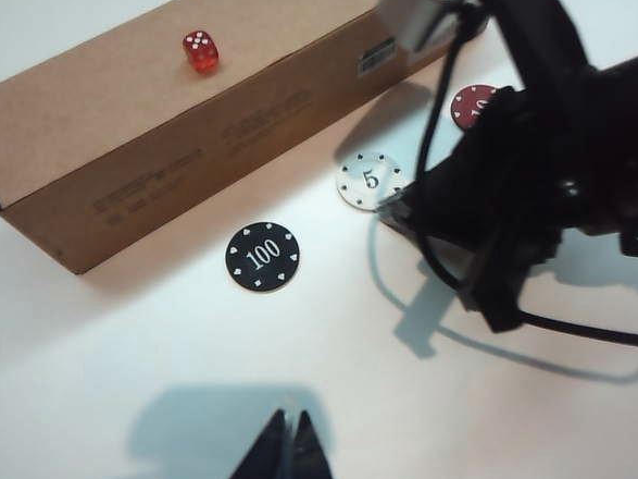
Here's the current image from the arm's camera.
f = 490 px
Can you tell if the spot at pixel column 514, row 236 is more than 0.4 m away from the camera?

no

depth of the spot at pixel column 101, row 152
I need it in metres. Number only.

0.208

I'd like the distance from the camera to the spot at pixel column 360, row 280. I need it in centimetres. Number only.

25.4

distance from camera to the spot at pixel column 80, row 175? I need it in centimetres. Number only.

20.9

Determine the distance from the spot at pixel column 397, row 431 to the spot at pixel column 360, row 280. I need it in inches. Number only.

2.9

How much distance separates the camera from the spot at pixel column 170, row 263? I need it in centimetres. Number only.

25.9

